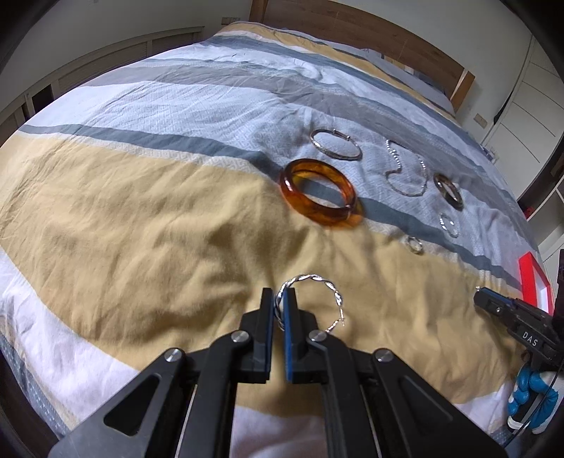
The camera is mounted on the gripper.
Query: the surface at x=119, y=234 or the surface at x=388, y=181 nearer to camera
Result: the surface at x=119, y=234
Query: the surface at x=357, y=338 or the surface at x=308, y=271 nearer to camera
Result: the surface at x=357, y=338
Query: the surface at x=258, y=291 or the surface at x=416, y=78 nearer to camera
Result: the surface at x=258, y=291
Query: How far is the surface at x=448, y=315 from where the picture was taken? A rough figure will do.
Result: 149 mm
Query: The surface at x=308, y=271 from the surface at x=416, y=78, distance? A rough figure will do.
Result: 1686 mm
